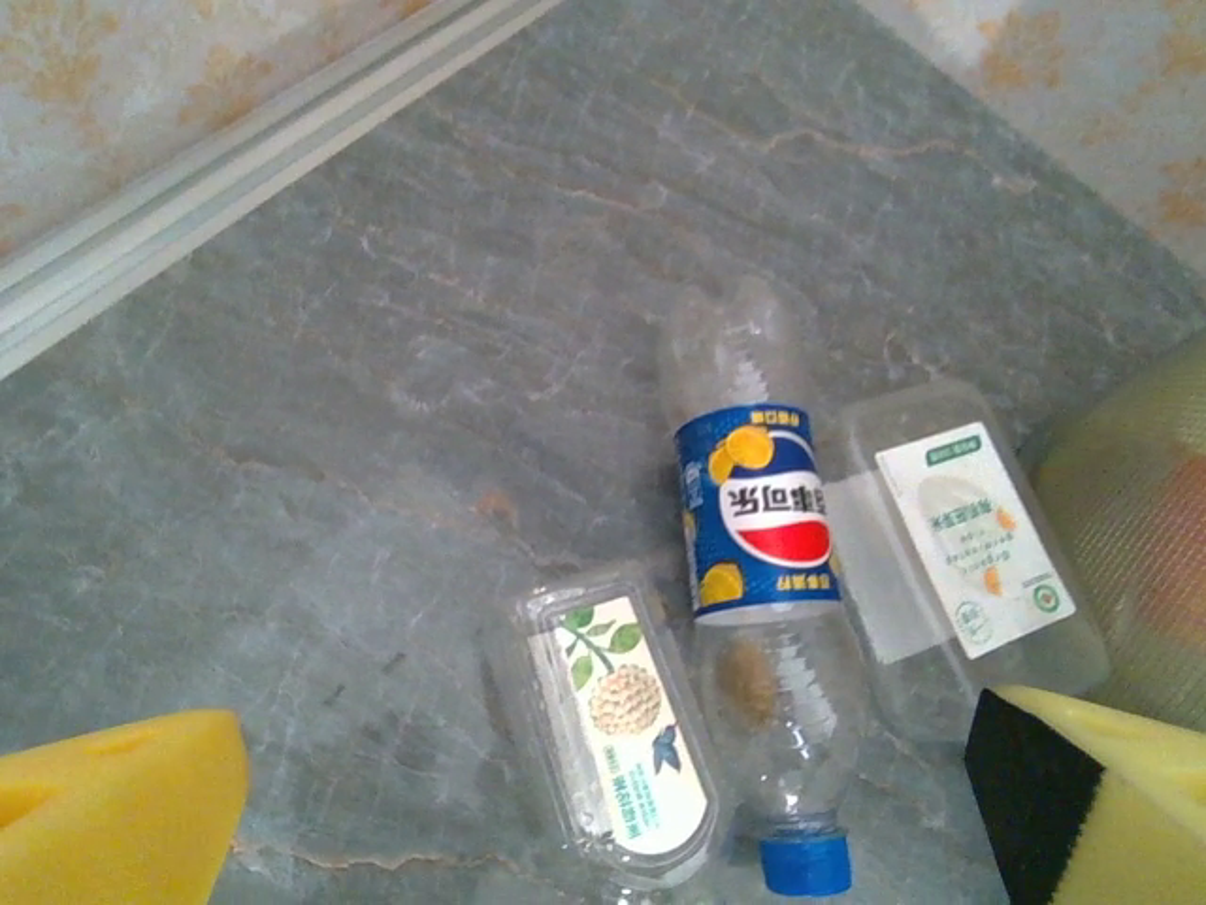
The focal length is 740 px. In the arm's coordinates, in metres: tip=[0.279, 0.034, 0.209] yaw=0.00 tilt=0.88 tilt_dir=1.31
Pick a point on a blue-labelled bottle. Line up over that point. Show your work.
Blue-labelled bottle: at (777, 649)
Where the gripper would land: (451, 746)
Error right in the image ≈ 0.107 m
Error up in the image ≈ 0.031 m
Image right, in the arm's axes = (cos(yaw), sin(yaw)) = (cos(0.00), sin(0.00)) = (1.000, 0.000)
Image up, in the arm's axes = (-sin(yaw), cos(yaw)) = (0.000, 1.000)
Move = error right × image right + error up × image up = 0.107 × (1.000, 0.000) + 0.031 × (0.000, 1.000) = (0.107, 0.031) m
Goal = tip + move = (0.279, 0.034) + (0.107, 0.031) = (0.386, 0.065) m
Length of the move = √(0.107² + 0.031²) = 0.111 m
Lined up to begin with (within 0.02 m)? 0.111 ≥ 0.02, so no
